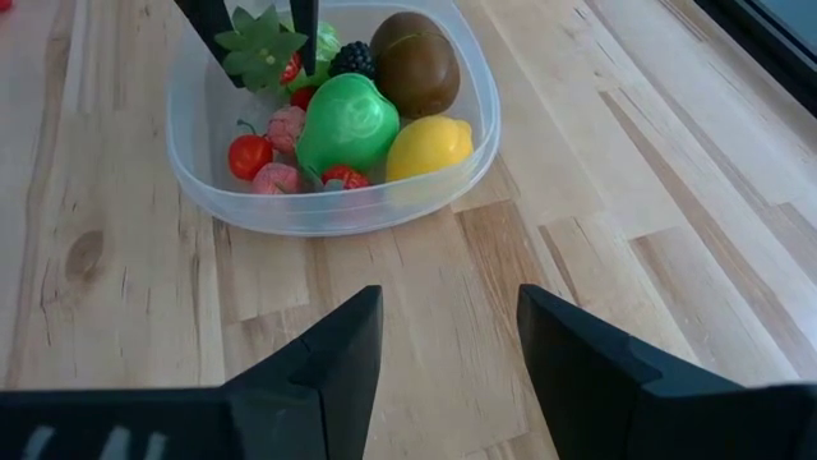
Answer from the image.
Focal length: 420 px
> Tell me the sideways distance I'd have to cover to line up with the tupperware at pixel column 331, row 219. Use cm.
Best guess: 5.2 cm to the left.
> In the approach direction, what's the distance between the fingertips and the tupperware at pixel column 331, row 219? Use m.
Something like 0.096 m.
